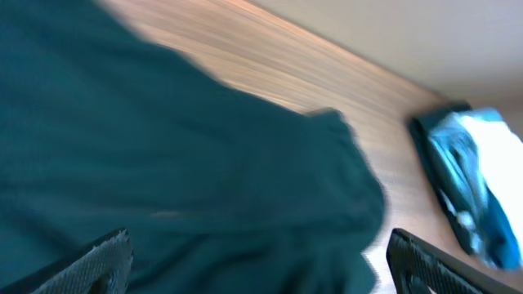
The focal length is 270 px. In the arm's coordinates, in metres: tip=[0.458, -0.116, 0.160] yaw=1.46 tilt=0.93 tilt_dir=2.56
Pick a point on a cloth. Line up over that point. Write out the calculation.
Cloth: at (204, 163)
Going straight down, the gripper lands at: (159, 239)
Error right in the picture ≈ 0.035 m
Error up in the picture ≈ 0.075 m
Picture right, in the arm's axes = (cos(yaw), sin(yaw)) = (cos(1.46), sin(1.46)) = (0.111, 0.994)
Picture up, in the arm's axes = (-sin(yaw), cos(yaw)) = (-0.994, 0.111)
Move = error right × picture right + error up × picture up = 0.035 × (0.111, 0.994) + 0.075 × (-0.994, 0.111) = (-0.071, 0.043) m
Target = tip + move = (0.458, -0.116) + (-0.071, 0.043) = (0.387, -0.073) m
Distance to move = √((-0.071)² + 0.043²) = 0.083 m
Lined up before the move (within 0.02 m)? 0.083 ≥ 0.02, so no
